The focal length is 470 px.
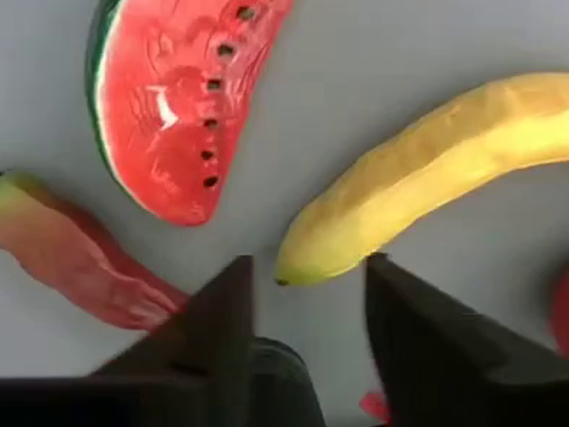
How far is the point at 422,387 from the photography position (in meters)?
0.075

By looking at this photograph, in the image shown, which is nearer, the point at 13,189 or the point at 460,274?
the point at 13,189

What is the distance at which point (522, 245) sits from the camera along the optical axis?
0.772 feet

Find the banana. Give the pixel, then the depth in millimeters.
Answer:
[494, 139], 177 millimeters

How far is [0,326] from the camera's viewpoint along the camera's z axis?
245 mm

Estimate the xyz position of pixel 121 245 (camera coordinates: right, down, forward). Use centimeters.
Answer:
(-7.9, 1.6, 22.7)

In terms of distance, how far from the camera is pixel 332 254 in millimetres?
200

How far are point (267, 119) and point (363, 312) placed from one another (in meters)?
0.115

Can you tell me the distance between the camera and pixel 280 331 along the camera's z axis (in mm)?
253

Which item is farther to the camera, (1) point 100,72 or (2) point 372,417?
(2) point 372,417

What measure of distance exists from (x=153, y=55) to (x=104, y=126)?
30 mm

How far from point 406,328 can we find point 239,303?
0.095 ft

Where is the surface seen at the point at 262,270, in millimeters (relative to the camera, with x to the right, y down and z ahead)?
(-11, 28, 237)

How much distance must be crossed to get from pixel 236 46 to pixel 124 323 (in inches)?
5.29

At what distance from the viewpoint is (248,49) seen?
177 millimetres

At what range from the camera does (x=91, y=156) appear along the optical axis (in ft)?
0.682

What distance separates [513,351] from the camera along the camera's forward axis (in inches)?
2.54

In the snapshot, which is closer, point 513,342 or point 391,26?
point 513,342
